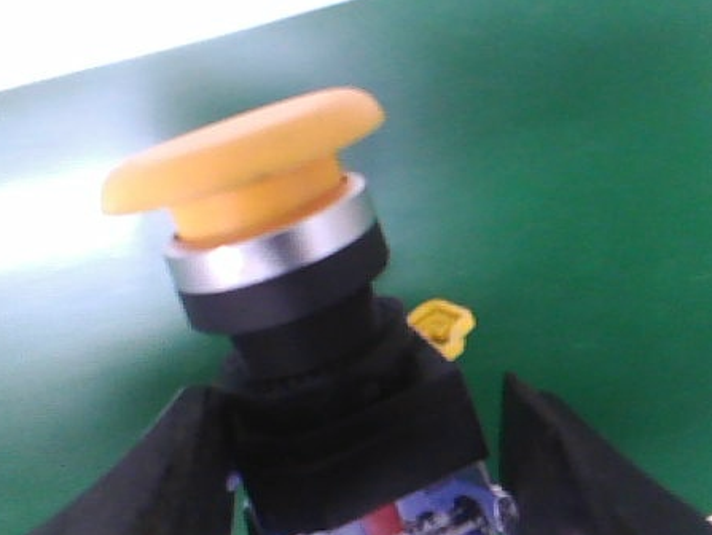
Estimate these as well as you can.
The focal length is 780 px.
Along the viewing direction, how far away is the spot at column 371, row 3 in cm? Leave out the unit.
17.9
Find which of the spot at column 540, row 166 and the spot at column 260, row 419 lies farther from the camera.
spot at column 540, row 166
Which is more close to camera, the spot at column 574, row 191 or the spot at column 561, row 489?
spot at column 561, row 489
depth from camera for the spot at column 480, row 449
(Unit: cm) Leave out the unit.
11.4
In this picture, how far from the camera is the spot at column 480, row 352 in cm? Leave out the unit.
19.3
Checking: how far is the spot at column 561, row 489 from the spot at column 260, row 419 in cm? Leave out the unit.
4.3
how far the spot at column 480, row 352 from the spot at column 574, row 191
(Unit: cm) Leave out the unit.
4.5
